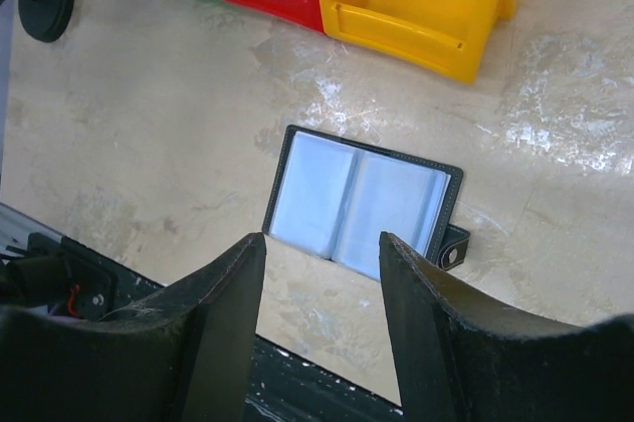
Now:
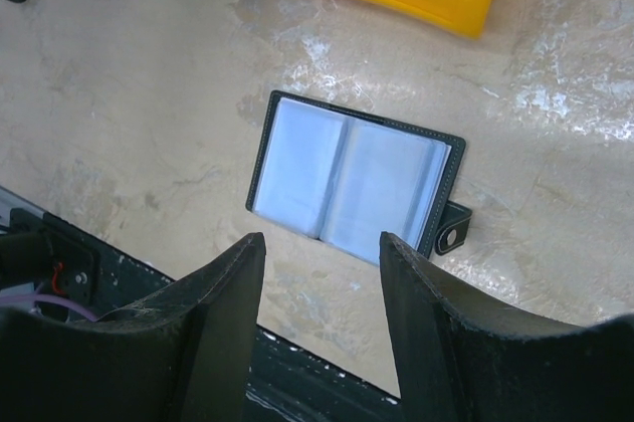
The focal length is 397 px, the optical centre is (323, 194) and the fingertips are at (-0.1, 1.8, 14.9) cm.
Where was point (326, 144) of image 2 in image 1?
[337, 173]
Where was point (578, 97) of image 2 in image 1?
[559, 134]
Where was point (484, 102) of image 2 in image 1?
[479, 137]
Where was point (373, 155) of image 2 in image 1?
[380, 183]
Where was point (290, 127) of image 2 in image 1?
[305, 157]
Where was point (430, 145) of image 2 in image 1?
[432, 174]
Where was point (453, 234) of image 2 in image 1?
[454, 253]
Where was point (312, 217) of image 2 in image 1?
[325, 239]
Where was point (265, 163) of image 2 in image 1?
[281, 190]
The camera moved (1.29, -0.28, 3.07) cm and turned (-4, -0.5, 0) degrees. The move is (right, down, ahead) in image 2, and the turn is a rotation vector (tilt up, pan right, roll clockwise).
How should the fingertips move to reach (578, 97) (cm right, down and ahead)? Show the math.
Same point in image 1: (559, 134)
Lens distortion: small
Without the rotation = (559, 134) rotated by (4, 0.5, 0) degrees = (567, 105)
Parallax in x = 567 − 578 = -11 px
Pixels from centre = 567 − 323 = 244 px
Depth = (focal length × move right − pixels from centre × move ahead) / parallax = (397 × 1.29 − 244 × 3.07) / (-11) = (512.13 − 749.08) / (-11) = -236.95 / (-11) = 21.5 cm
Right of the camera ≈ 14.0 cm
Down from the camera ≈ -5.3 cm
Offset = (right, down, depth) − fingertips = (14.0, -5.3, 21.5) − (-0.1, 1.8, 14.9) = (14.1, -7.1, 6.6) cm
Between the fingers? no
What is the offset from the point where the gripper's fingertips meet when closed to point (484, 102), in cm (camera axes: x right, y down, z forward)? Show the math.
Same point in image 1: (479, 137)
Lens distortion: small
Without the rotation = (479, 137) rotated by (4, 0.5, 0) degrees = (485, 108)
Parallax in y = 108 − 102 = 6 px, too small to triangulate
Estimated depth ≈ 24.5 cm
Right of the camera = (x − centre x) × depth / focal length = (484 − 323) × 24.5 / 397 = 9.9 cm
Down from the camera = (y − centre y) × depth / focal length = (102 − 194) × 24.5 / 397 = -5.7 cm
Offset = (right, down, depth) − fingertips = (9.9, -5.7, 24.5) − (-0.1, 1.8, 14.9) = (10.0, -7.5, 9.6) cm
Between the fingers? no
